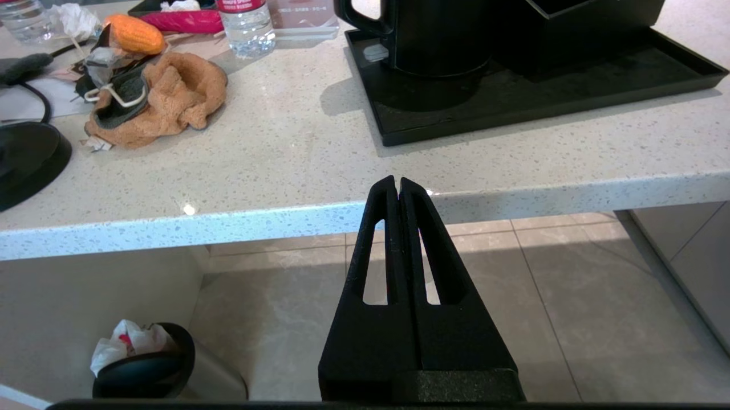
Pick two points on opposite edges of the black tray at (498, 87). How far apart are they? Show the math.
True span ≈ 36.0 cm
Edges: (365, 88), (713, 86)
Span in pixels = √((713 - 365)² + (88 - 86)²) = 348 px
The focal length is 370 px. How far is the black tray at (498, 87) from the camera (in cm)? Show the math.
Depth = focal length × true span / span in pixels = 370 × 36.0 / 348 = 38.3 cm
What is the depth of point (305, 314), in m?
1.188
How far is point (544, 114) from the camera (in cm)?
36.1
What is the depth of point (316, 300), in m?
1.212
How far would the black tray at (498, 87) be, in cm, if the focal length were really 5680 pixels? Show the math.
Depth = focal length × true span / span in pixels = 5680 × 36.0 / 348 = 587.6 cm
